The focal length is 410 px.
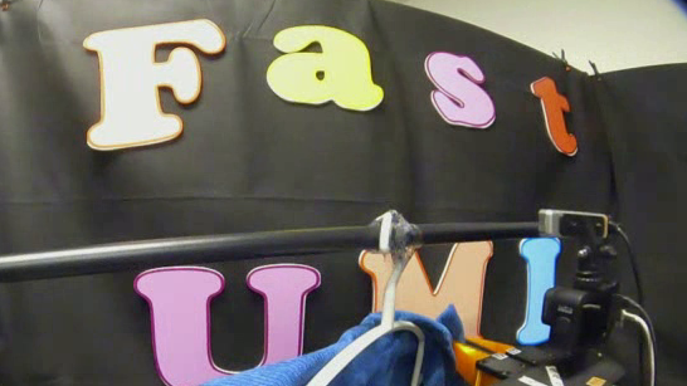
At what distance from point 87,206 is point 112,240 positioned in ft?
0.264

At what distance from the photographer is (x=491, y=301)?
81.2 cm

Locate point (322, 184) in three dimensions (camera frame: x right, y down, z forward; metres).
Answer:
(-0.035, -0.017, 0.706)

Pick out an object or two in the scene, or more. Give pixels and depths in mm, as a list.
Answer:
- black rail (144, 254): 187 mm

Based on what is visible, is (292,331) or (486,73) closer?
(292,331)

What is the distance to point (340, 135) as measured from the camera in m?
0.736

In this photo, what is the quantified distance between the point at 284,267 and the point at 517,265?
1.822 ft

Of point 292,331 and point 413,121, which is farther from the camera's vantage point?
point 413,121

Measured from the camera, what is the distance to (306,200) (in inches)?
27.16

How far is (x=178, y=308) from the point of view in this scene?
0.586m

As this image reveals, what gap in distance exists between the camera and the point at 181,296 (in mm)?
592

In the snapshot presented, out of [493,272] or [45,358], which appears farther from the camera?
[493,272]

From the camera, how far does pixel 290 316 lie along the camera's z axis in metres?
0.647

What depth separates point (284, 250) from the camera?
0.765ft

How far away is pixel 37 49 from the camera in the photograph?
58.1 cm

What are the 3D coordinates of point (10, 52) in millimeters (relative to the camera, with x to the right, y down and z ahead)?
(-592, -382, 560)

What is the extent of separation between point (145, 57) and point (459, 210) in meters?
0.680

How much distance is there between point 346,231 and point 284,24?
65.7 centimetres
